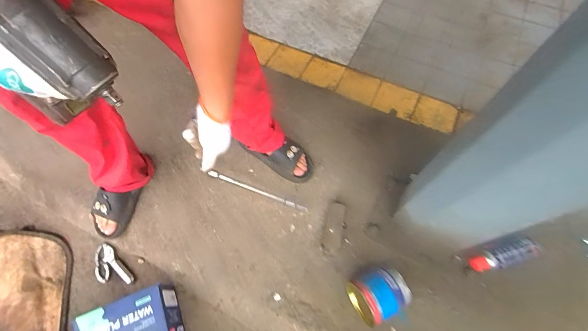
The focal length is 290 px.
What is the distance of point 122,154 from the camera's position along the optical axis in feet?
2.53

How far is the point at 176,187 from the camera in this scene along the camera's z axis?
94.3cm

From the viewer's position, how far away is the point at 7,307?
0.82 m

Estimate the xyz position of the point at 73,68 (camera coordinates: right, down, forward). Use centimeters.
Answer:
(-23.6, -10.4, 30.8)

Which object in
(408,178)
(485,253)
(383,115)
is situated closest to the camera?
(485,253)

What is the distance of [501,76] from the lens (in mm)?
1100

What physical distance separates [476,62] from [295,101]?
755 mm

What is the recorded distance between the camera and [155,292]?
74.6 cm

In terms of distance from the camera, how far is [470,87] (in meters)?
1.11

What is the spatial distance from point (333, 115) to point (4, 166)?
1173 mm

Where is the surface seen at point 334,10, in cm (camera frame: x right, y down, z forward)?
(18.8, -72.8, 135.2)

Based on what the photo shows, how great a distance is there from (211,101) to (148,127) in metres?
0.67

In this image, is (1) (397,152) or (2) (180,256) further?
(1) (397,152)

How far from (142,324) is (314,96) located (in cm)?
89.6

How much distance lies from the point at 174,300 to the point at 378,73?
1.06m

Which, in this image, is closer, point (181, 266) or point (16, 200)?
point (181, 266)

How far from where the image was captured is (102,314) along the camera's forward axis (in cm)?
72.1

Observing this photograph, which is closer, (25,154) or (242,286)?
(242,286)

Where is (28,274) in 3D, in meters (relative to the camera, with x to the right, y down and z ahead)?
(-0.790, 0.323, 0.856)

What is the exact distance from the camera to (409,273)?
81.4cm

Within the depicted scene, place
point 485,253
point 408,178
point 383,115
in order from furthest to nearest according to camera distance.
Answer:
point 383,115 → point 408,178 → point 485,253

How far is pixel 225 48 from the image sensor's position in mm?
396

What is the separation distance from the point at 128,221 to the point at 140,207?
51 mm
